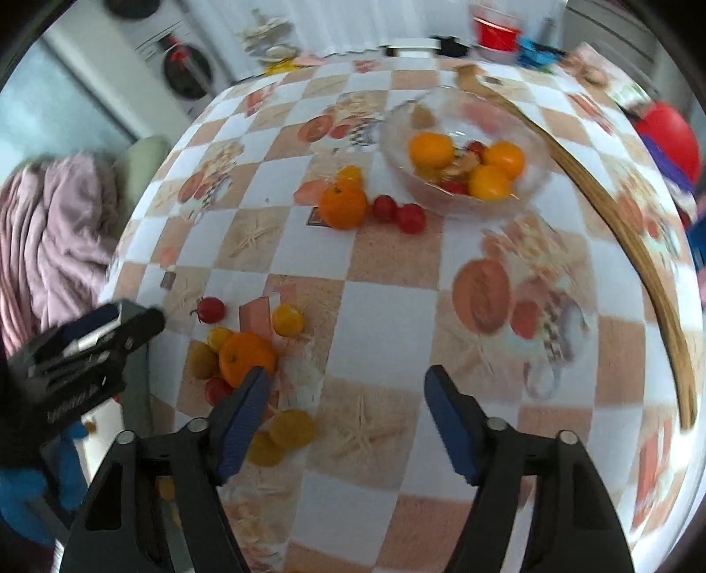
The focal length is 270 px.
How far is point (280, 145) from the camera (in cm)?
26.2
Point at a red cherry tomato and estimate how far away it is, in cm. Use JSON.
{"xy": [410, 215], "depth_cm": 17.3}
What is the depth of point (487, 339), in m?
0.150
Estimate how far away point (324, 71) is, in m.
0.311
